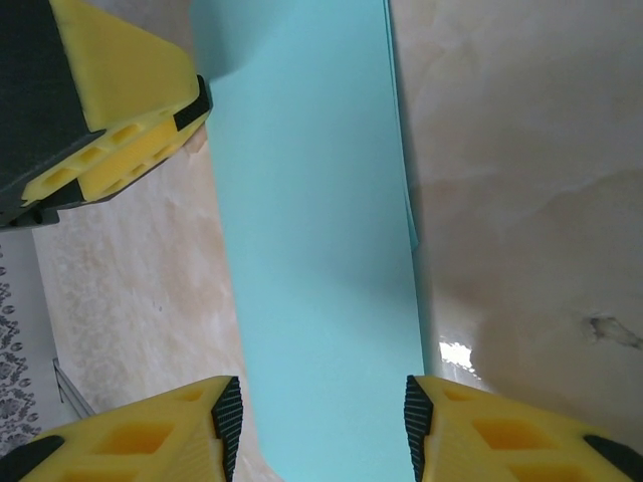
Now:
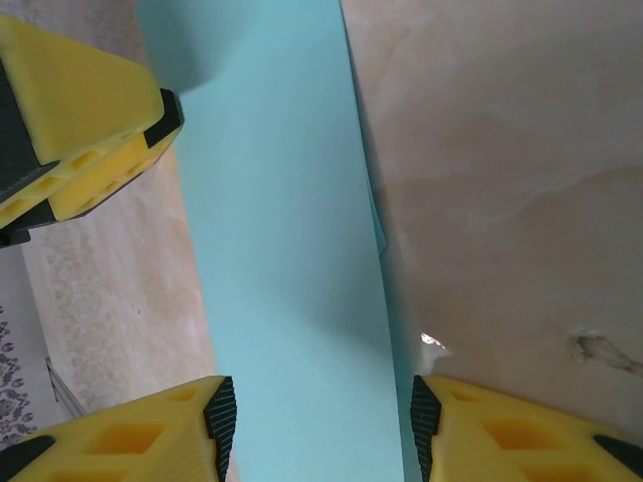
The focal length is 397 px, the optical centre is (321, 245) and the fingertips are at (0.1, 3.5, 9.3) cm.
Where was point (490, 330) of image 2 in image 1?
[512, 315]
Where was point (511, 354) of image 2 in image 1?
[530, 337]
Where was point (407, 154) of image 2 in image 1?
[441, 158]
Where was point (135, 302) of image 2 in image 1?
[156, 300]
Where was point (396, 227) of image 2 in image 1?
[428, 225]
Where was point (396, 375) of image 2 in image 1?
[424, 360]
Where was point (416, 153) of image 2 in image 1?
[449, 157]
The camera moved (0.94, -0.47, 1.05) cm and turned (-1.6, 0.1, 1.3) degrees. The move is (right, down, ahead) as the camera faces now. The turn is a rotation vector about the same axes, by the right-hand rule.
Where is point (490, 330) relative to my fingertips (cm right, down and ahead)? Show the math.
In image 1: (512, 315)
Lens distortion: small
Without the rotation = (512, 315) rotated by (1.6, -0.1, -1.3) degrees = (512, 299)
Parallax in y = 299 - 330 = -31 px
Pixels from centre = 299 - 245 = 54 px
Depth = (focal length * move down - pixels from centre * move ahead) / parallax = (397 * (-0.47) - 54 * 1.05) / (-31) = (-186.59 - 56.7) / (-31) = -243.29 / (-31) = 7.8 cm
Right of the camera = (x - centre x) * depth / focal length = (490 - 321) * 7.8 / 397 = 3.3 cm
Down from the camera = (y - centre y) * depth / focal length = (330 - 245) * 7.8 / 397 = 1.7 cm
From the fingertips = (right, down, depth) - fingertips = (3.3, 1.7, 7.8) - (0.1, 3.5, 9.3) = (3.2, -1.8, -1.5) cm
If I closed now, would that point be between the fingertips? no
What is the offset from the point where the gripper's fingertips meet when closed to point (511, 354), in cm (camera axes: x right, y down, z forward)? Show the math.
In image 1: (530, 337)
Lens distortion: small
Without the rotation = (530, 337) rotated by (1.6, -0.1, -1.3) degrees = (530, 321)
Parallax in y = 321 - 354 = -33 px
Pixels from centre = 321 - 245 = 76 px
Depth = (focal length * move down - pixels from centre * move ahead) / parallax = (397 * (-0.47) - 76 * 1.05) / (-33) = (-186.59 - 79.8) / (-33) = -266.39 / (-33) = 8.1 cm
Right of the camera = (x - centre x) * depth / focal length = (511 - 321) * 8.1 / 397 = 3.9 cm
Down from the camera = (y - centre y) * depth / focal length = (354 - 245) * 8.1 / 397 = 2.2 cm
From the fingertips = (right, down, depth) - fingertips = (3.9, 2.2, 8.1) - (0.1, 3.5, 9.3) = (3.8, -1.3, -1.2) cm
If I closed now, would that point be between the fingertips? maybe
